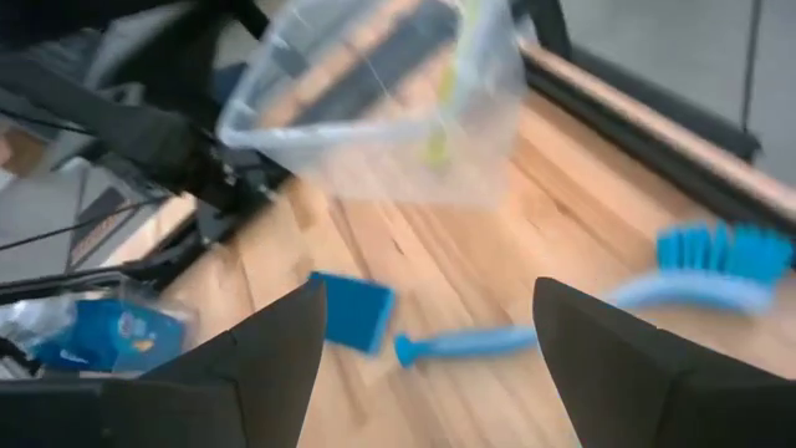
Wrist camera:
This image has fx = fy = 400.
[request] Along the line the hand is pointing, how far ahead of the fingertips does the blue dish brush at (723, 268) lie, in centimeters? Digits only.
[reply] 12.0
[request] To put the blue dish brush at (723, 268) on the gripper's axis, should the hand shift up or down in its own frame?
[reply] down
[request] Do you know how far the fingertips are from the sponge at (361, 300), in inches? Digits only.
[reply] 11.0
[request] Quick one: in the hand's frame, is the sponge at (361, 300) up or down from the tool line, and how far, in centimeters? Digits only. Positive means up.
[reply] -14.4
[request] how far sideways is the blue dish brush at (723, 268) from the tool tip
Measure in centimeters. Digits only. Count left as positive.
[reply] -18.6
